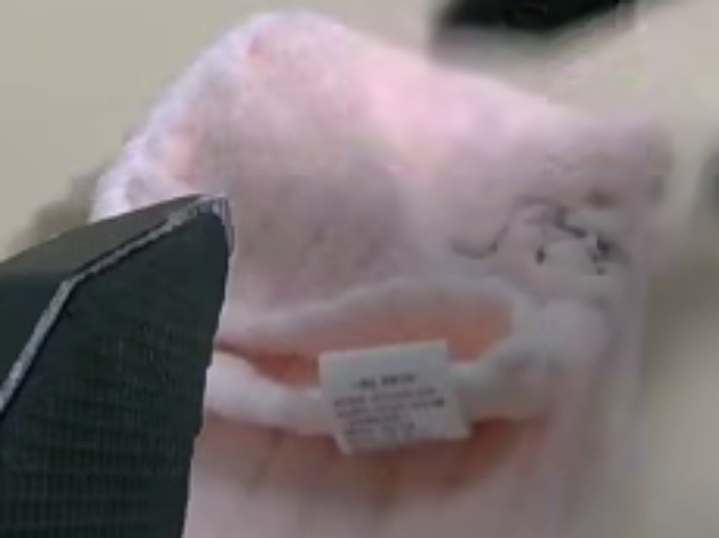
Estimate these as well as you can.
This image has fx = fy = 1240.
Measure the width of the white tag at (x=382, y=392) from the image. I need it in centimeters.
2.5
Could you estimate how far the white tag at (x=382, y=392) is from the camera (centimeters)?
24.2
